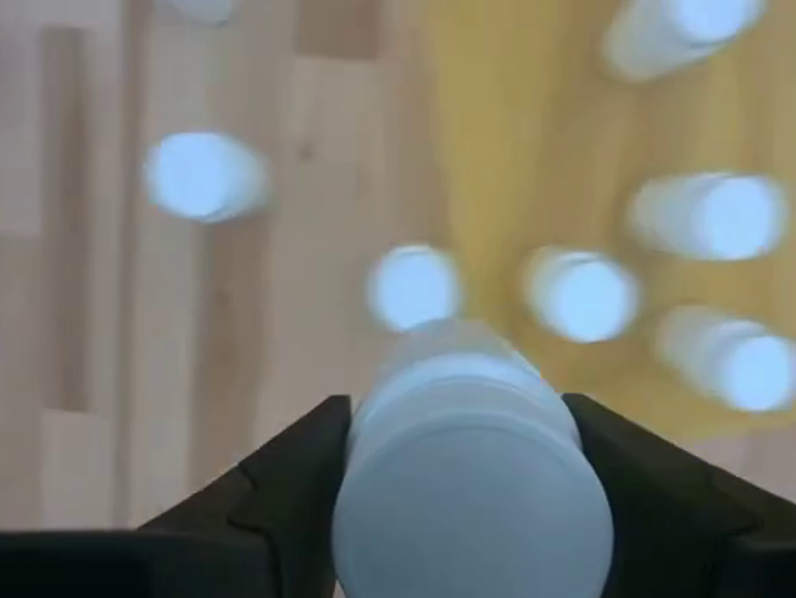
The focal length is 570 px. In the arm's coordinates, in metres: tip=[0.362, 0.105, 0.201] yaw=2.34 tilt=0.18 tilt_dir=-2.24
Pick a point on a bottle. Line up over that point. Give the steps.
Bottle: pixel (476, 528)
Spot straight below the gripper: (458, 415)
Offset right in the picture ≈ -0.001 m
Offset up in the picture ≈ -0.001 m
Picture right, in the arm's axes = (cos(yaw), sin(yaw)) = (cos(2.34), sin(2.34)) = (-0.696, 0.718)
Picture up, in the arm's axes = (-sin(yaw), cos(yaw)) = (-0.718, -0.696)
Move = offset right × picture right + offset up × picture up = -0.001 × (-0.696, 0.718) + (-0.001) × (-0.718, -0.696) = (0.001, 0.000) m
New position = tip + move = (0.362, 0.105) + (0.001, 0.000) = (0.363, 0.105) m
Distance to move = √(0.001² + 0.000²) = 0.001 m
Lined up before the move (within 0.02 m)? 0.001 < 0.02, so yes
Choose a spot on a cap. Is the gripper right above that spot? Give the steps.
Cap: pixel (412, 281)
Spot straight below the gripper: (458, 415)
Offset right in the picture ≈ -0.011 m
Offset up in the picture ≈ 0.009 m
Picture right, in the arm's axes = (cos(yaw), sin(yaw)) = (cos(2.34), sin(2.34)) = (-0.696, 0.718)
Picture up, in the arm's axes = (-sin(yaw), cos(yaw)) = (-0.718, -0.696)
Move = offset right × picture right + offset up × picture up = -0.011 × (-0.696, 0.718) + 0.009 × (-0.718, -0.696) = (0.001, -0.014) m
New position = tip + move = (0.362, 0.105) + (0.001, -0.014) = (0.363, 0.091) m
Distance to move = √(0.001² + (-0.014)²) = 0.014 m
Lined up (within 0.02 m)? 0.014 < 0.02, so yes
